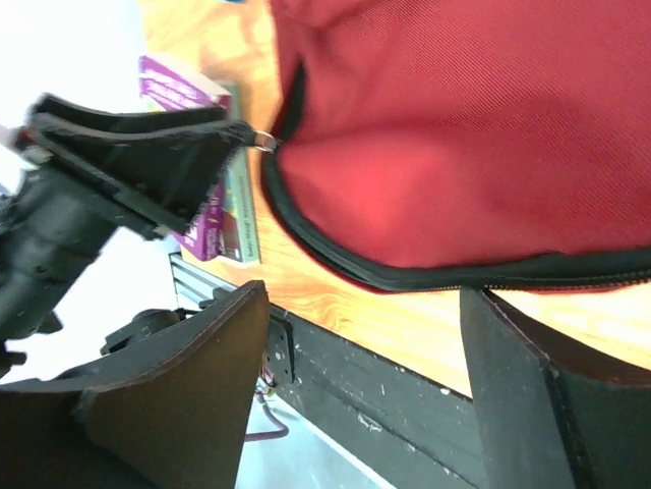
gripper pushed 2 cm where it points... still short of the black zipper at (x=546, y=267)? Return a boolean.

true

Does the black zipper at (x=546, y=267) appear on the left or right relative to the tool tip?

right

